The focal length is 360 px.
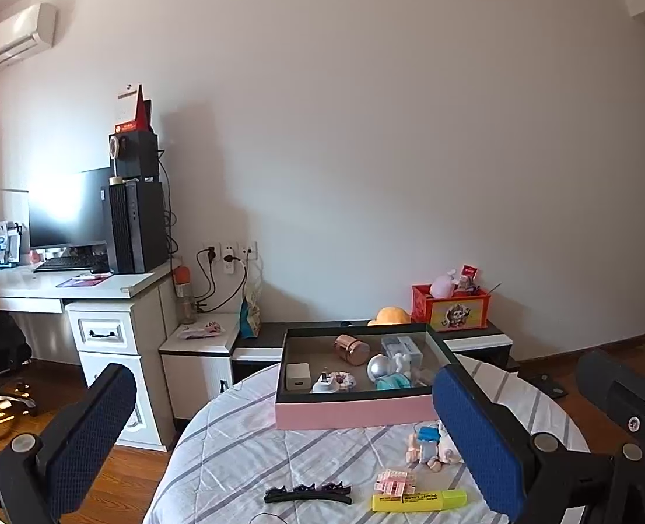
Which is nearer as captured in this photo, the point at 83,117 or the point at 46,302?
the point at 46,302

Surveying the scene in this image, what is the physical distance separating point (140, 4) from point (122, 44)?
26.3 cm

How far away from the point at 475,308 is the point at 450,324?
13.7 cm

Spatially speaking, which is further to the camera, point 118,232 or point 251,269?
point 251,269

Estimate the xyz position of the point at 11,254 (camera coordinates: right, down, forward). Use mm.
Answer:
(-1802, -46, 1521)

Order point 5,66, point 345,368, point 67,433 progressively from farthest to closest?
point 5,66 → point 345,368 → point 67,433

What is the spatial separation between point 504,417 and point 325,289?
1.613 metres

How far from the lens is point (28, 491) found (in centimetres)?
4.1

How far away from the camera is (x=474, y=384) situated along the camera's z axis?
0.096m

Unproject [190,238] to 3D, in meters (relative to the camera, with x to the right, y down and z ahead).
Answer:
(-0.618, -0.114, 1.614)

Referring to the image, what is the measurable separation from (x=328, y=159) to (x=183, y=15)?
108.7 centimetres

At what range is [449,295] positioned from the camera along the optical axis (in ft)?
5.041

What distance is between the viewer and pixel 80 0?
4.364ft

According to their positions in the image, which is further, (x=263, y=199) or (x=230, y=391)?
(x=263, y=199)

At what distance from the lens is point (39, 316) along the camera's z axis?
5.577ft

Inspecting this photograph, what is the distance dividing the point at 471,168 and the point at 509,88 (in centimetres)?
53.6

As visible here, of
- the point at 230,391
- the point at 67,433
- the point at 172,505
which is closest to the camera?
the point at 67,433

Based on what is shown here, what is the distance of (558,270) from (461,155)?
2.915 ft

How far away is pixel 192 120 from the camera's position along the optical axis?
152.1 cm

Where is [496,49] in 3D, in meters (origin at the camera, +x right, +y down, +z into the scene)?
(0.974, -1.127, 1.527)

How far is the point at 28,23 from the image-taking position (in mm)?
1167

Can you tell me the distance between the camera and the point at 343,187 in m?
1.614

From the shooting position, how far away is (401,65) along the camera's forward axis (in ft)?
5.018
